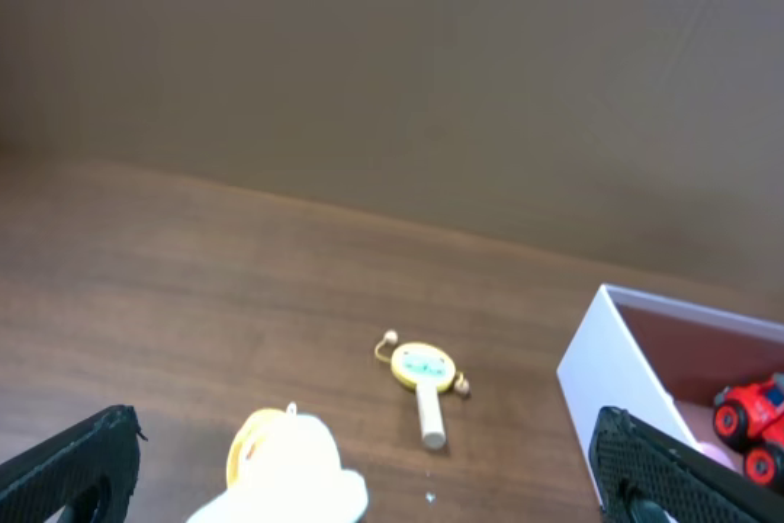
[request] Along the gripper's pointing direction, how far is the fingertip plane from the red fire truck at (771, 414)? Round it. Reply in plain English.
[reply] Around 19 centimetres to go.
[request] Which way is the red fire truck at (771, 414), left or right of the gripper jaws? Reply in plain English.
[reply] For the red fire truck at (771, 414), it's right.
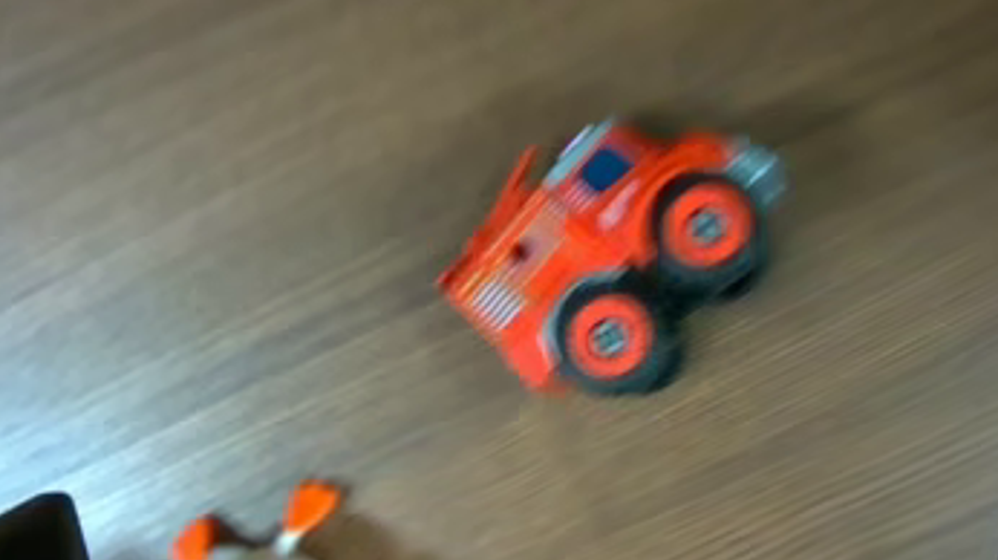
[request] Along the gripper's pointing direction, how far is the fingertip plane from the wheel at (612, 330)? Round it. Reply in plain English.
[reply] Around 17 centimetres to go.
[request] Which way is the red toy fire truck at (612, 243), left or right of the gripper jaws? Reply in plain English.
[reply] For the red toy fire truck at (612, 243), it's right.
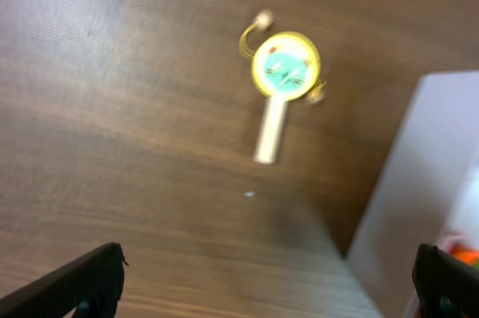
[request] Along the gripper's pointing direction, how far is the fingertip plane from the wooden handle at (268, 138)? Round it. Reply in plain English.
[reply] Around 15 centimetres to go.
